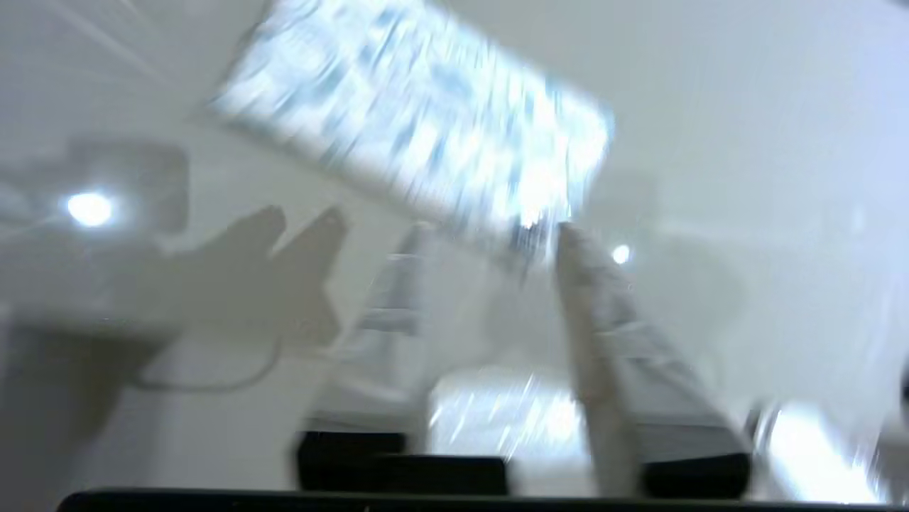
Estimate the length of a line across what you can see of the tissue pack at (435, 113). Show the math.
Real size ≈ 29.7 cm
Edge pixels: (257, 27), (590, 188)
Size in pixels = √((590 - 257)² + (188 - 27)²) = 370 px
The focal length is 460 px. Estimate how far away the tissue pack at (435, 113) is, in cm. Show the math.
Distance from the camera = focal length × real size / size in pixels = 460 × 29.7 / 370 = 36.9 cm
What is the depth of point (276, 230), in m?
0.351
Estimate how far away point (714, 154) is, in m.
0.448
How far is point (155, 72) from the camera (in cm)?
32.0
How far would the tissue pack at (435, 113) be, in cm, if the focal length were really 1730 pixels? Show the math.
Distance from the camera = focal length × real size / size in pixels = 1730 × 29.7 / 370 = 138.9 cm
